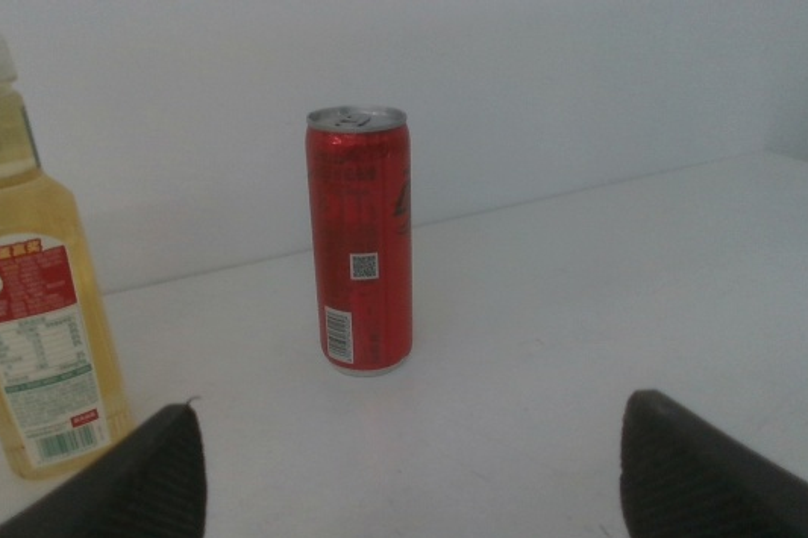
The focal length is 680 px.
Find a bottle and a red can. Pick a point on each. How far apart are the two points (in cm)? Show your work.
Bottle: pixel (2, 226), depth ≈ 28.4 cm
Red can: pixel (360, 159), depth ≈ 33.8 cm
Difference in the image plane ≈ 14.9 cm
Depth difference = 33.8 - 28.4 = 5.4 cm
Distance = √(difference in the image plane² + depth difference²) = √(14.9² + 5.4²) = 15.8 cm
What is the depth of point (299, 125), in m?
0.538
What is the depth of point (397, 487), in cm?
32.7
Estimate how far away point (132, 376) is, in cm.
42.4
